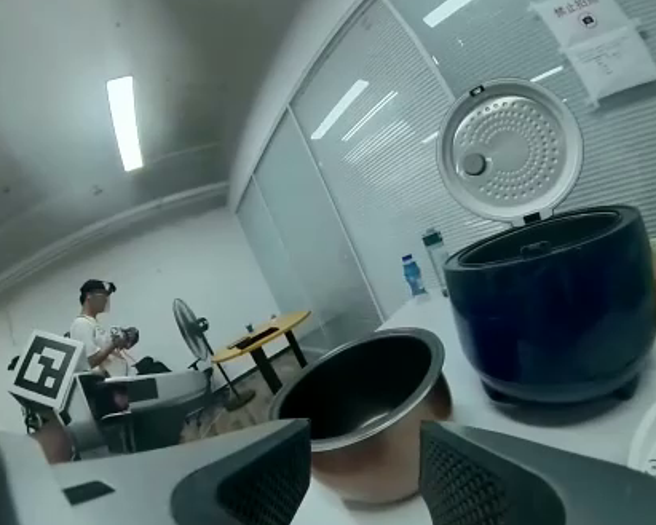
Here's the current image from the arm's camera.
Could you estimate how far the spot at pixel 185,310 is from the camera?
262.0 cm
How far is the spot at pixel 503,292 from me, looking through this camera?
19.8 cm
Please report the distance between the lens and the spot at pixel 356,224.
174.9 cm
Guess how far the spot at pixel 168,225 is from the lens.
348.4 cm
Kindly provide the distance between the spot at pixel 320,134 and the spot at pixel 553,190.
170.4 cm
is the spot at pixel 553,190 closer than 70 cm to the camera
Yes
